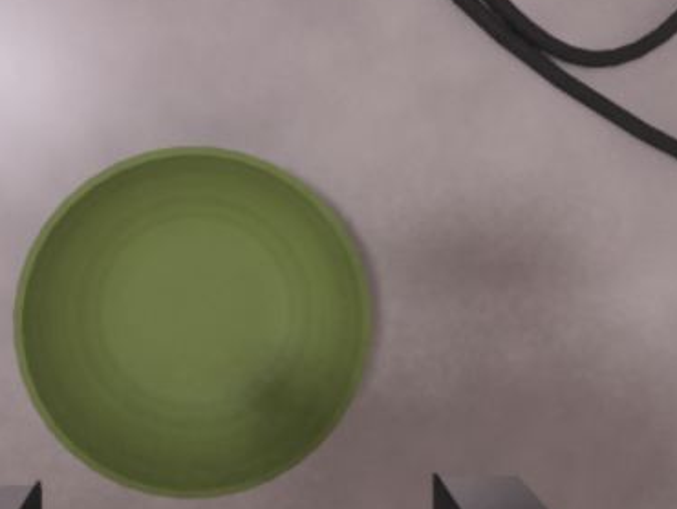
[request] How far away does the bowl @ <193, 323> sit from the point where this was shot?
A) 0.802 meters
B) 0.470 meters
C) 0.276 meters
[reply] C
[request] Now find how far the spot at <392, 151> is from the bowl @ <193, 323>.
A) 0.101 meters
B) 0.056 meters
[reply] A
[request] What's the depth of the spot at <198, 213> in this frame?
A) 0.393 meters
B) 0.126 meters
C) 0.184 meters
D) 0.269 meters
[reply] D
